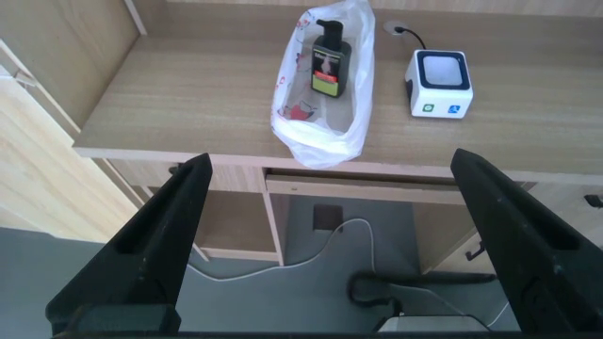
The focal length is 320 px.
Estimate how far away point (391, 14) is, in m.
0.757
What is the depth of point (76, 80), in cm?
56.4
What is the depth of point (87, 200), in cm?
80.8
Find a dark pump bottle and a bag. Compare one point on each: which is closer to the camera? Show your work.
Dark pump bottle: at (332, 50), depth ≈ 51.8 cm
Bag: at (325, 133), depth ≈ 44.3 cm
Comparison: 44.3 < 51.8
Closer to the camera: bag
